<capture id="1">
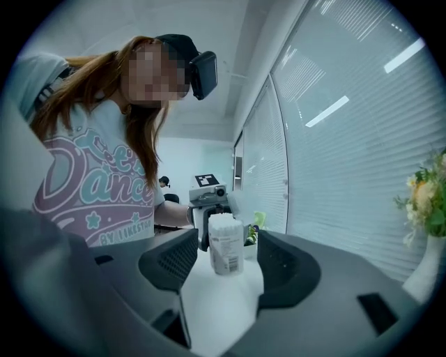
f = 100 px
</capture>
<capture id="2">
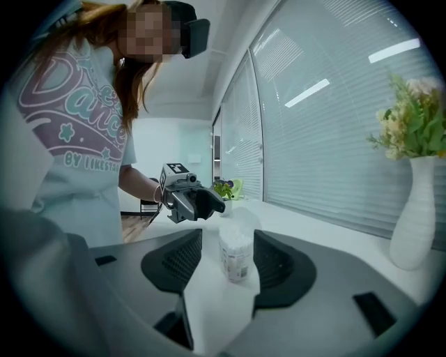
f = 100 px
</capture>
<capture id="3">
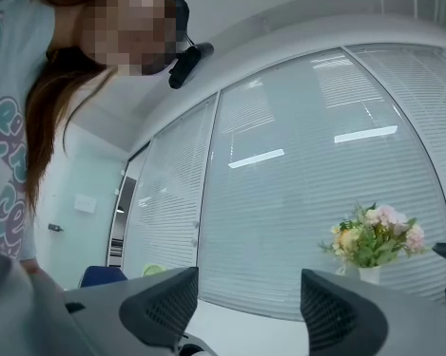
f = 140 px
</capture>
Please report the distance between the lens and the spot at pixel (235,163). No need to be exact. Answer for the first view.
2.7 meters
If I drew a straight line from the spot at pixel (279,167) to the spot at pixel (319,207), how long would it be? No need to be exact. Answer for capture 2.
0.3 meters
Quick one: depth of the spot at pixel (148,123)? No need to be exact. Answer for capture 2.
2.1 meters
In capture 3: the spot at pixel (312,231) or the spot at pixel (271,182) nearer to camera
the spot at pixel (312,231)
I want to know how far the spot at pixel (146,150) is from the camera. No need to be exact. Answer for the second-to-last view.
2.2 meters
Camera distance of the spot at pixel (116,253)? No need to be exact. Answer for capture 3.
1.8 meters
